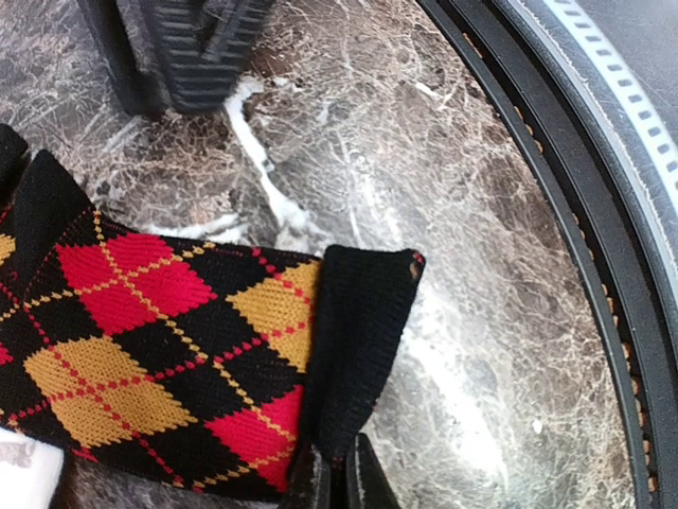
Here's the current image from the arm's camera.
- For this photo, is the point at (292, 367) or the point at (279, 115) closer to the camera?
= point at (292, 367)
- the depth at the point at (430, 365) in cm? Just the number.
= 11
- checking depth order, the point at (190, 60) or the point at (567, 256) nearer the camera?
= point at (190, 60)
- How much distance separates the camera from the point at (396, 322) in cm? Just the number.
= 9
